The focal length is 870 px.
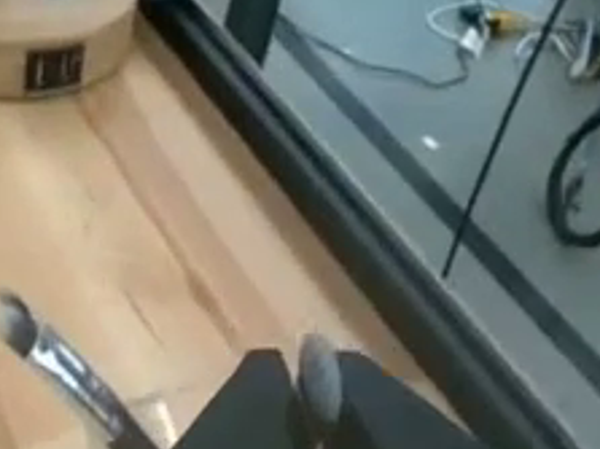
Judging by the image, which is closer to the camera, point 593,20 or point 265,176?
point 265,176

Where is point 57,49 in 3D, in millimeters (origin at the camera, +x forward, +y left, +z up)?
(389, 111, 79)

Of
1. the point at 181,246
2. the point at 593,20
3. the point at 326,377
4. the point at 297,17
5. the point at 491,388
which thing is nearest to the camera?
the point at 326,377

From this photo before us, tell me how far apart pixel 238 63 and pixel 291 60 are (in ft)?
5.510

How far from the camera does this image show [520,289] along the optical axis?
1.711 m

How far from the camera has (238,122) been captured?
420 mm

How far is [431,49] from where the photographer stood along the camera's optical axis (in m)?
2.290

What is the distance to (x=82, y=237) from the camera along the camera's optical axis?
34.5cm

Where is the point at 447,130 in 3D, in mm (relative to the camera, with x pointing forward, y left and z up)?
(2038, -333, 215)

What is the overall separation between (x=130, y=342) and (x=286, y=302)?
6.9 cm

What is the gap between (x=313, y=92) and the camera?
2003 mm

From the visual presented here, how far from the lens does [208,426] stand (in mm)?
81

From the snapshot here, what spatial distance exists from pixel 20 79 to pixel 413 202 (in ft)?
4.826

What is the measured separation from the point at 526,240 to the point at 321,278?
151.9 cm

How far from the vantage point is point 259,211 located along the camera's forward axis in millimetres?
387

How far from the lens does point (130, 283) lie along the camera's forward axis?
33.5 cm
